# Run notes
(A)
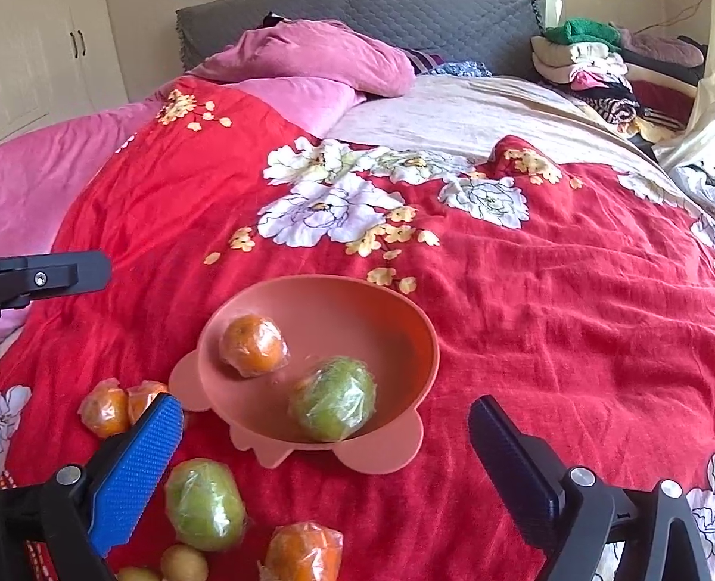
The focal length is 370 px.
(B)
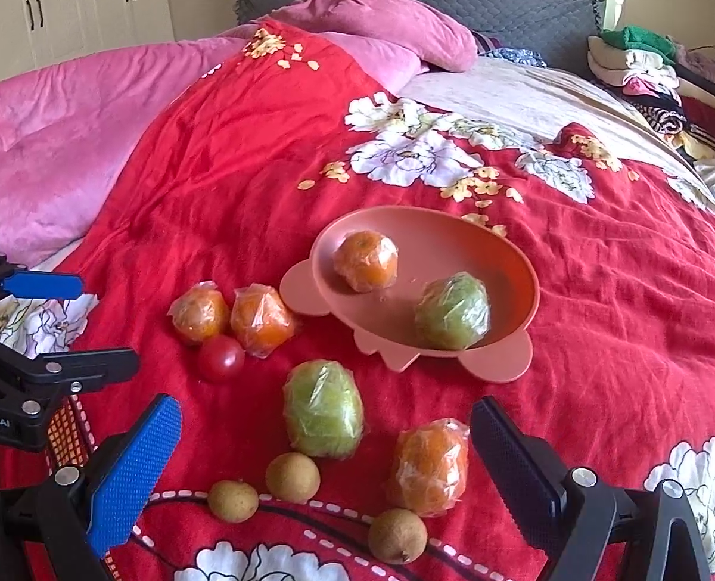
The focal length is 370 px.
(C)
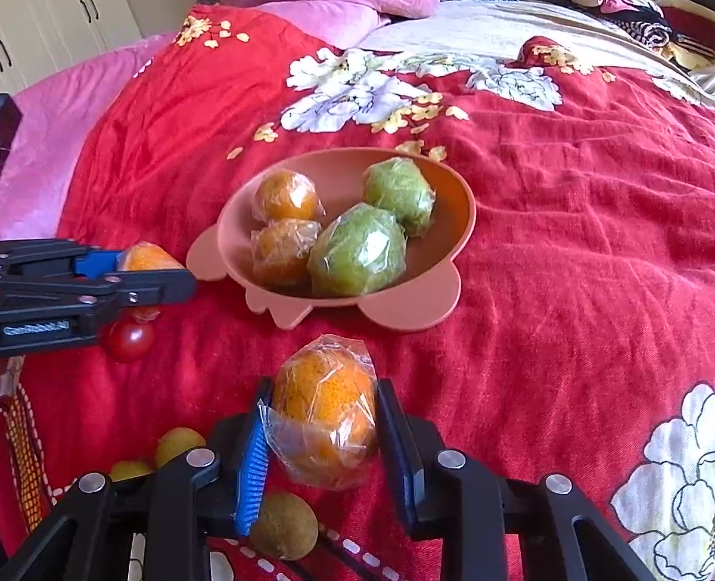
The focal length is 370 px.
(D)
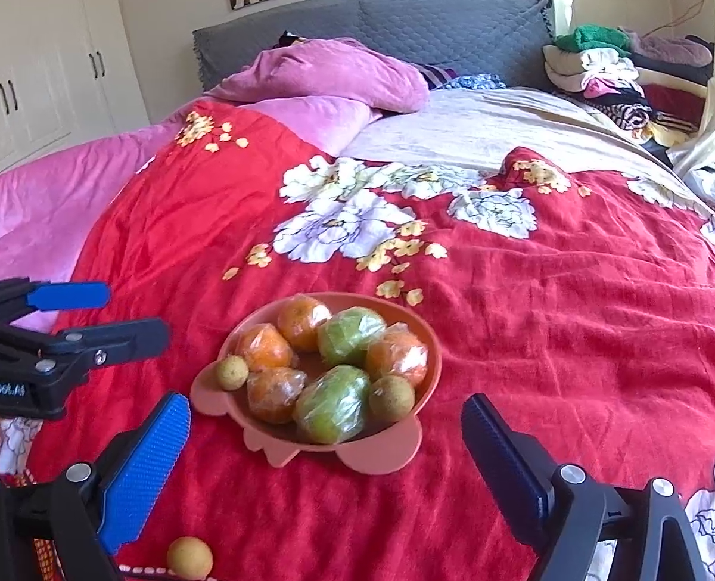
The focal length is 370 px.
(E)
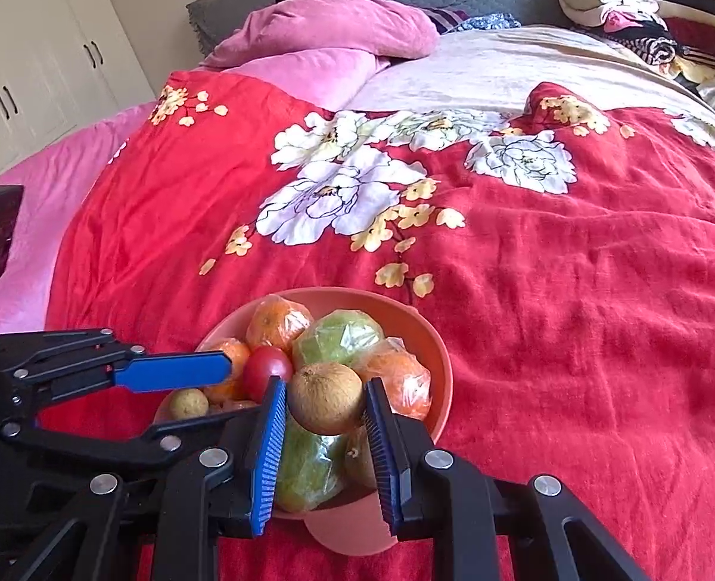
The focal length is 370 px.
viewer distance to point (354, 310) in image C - 17 centimeters
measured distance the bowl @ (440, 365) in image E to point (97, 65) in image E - 288 centimeters
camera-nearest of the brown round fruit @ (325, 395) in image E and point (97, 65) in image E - The brown round fruit @ (325, 395) in image E
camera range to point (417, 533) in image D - 15 centimeters
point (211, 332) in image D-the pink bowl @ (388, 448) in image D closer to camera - The pink bowl @ (388, 448) in image D
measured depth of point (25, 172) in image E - 32 centimeters
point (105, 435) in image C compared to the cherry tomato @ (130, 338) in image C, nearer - Point (105, 435) in image C
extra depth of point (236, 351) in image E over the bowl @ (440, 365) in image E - 3 centimeters
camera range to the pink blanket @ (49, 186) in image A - 32 centimeters
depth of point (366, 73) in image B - 52 centimeters
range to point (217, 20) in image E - 161 centimeters
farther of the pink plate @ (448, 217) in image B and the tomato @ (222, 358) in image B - The pink plate
